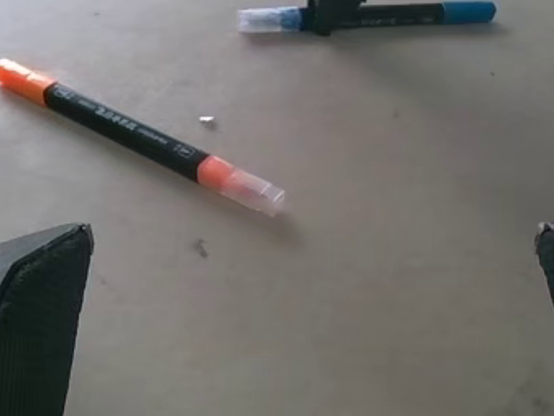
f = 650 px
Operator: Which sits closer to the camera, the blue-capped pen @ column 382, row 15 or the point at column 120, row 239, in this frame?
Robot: The point at column 120, row 239 sits closer.
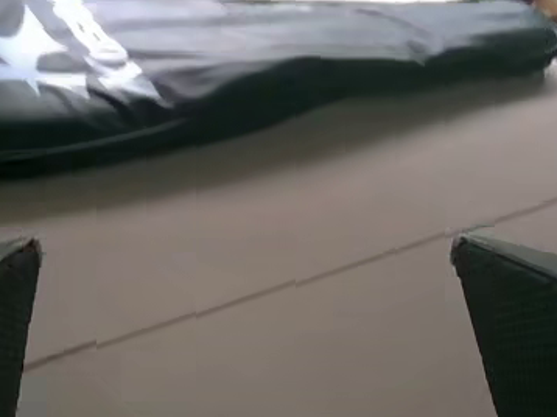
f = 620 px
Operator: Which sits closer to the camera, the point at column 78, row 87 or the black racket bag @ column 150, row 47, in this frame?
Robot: The point at column 78, row 87 sits closer.
